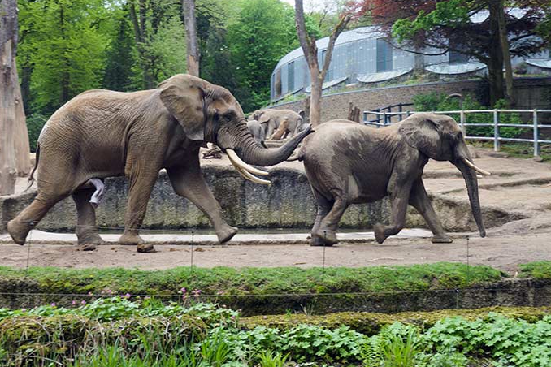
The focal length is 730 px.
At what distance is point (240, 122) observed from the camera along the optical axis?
10560 millimetres

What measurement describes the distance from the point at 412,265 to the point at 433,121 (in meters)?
3.64

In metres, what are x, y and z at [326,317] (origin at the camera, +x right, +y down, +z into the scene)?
(0.46, 1.20, 6.59)

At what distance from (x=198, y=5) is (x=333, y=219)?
33412 mm

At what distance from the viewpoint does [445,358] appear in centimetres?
541

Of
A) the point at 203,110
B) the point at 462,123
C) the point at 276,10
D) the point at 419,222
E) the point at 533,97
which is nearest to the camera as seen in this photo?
the point at 203,110

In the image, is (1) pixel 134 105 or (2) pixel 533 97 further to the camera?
(2) pixel 533 97

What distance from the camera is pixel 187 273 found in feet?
25.2

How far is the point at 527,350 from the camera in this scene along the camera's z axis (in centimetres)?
585

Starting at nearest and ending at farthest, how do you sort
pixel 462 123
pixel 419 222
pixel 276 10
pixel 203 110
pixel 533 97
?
1. pixel 203 110
2. pixel 419 222
3. pixel 462 123
4. pixel 533 97
5. pixel 276 10

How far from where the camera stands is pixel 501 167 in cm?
1965

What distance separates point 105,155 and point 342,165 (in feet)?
11.6

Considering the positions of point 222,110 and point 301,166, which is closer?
point 222,110

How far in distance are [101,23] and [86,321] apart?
134 feet

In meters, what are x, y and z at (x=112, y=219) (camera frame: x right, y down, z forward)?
(-3.53, 0.78, 15.84)

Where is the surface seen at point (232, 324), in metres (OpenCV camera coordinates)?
(-0.36, 1.17, 6.10)

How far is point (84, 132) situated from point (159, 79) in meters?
34.7

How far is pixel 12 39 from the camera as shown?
16.9 meters

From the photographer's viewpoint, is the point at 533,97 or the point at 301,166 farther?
the point at 533,97

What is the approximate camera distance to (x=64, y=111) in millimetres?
10820

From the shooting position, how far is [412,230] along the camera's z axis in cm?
1445

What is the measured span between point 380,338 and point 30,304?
3813 millimetres

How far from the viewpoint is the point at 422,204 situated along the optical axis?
1156 centimetres
